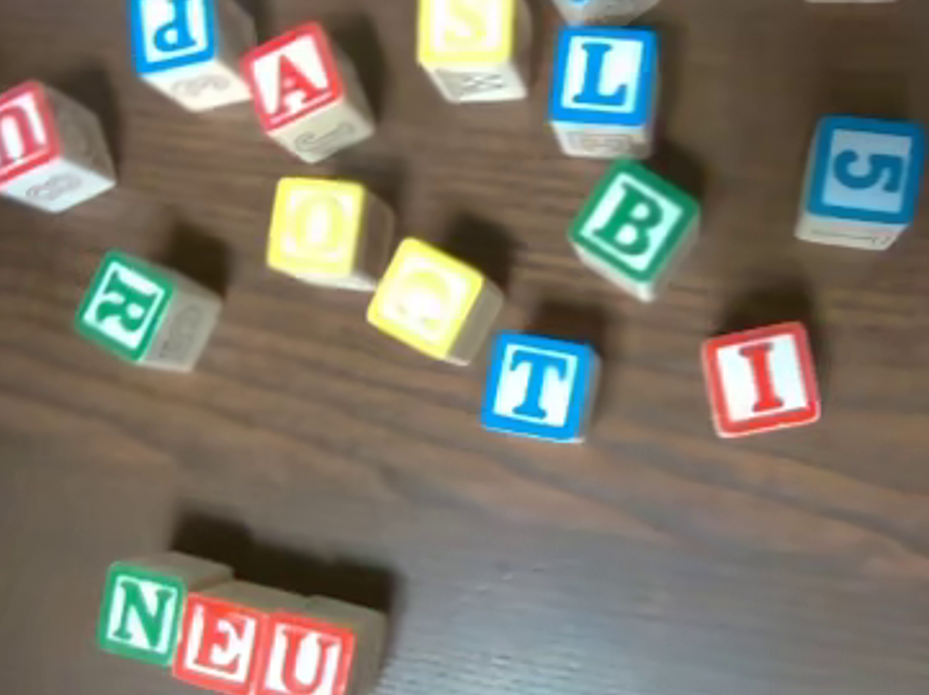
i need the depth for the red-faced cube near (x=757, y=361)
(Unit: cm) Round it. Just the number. 25
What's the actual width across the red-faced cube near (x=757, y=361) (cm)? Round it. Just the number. 3
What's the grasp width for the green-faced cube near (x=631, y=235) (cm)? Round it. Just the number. 3
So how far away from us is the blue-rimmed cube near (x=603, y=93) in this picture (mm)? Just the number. 254
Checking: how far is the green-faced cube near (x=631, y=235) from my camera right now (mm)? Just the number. 252
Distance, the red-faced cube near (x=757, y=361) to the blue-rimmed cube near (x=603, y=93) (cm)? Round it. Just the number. 9
